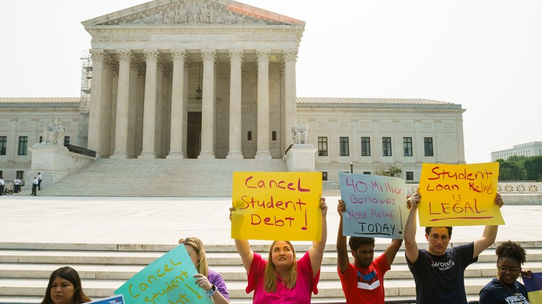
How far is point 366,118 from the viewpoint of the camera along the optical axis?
51138mm

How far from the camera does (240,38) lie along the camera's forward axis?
1555 inches

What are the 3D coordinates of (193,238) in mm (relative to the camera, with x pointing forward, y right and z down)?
(3712, -776, 862)

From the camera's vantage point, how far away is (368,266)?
3687 mm

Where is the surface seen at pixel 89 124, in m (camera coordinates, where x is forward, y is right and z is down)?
(38.34, -18.76, -2.89)

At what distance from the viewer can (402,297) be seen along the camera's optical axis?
6206 millimetres

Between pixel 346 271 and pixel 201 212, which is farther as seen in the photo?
pixel 201 212

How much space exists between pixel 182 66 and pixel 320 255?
38216 millimetres

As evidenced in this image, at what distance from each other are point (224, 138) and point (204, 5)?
49.3 feet

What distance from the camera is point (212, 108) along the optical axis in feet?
129

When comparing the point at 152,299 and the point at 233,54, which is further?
the point at 233,54

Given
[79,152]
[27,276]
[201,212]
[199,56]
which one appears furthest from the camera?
[199,56]

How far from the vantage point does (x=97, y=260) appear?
23.2 feet

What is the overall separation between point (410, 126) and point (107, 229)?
47839 mm

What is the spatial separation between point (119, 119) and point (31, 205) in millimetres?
20952

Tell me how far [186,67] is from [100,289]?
37.9m

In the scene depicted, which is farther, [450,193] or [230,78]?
[230,78]

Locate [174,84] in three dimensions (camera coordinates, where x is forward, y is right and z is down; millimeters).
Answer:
(38675, -10017, -7013)

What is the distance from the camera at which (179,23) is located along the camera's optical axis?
39.4 m

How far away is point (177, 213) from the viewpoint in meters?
15.3

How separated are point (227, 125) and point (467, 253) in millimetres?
42746

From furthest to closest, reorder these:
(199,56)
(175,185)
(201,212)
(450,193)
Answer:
(199,56) > (175,185) > (201,212) > (450,193)

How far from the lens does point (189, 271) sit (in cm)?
335
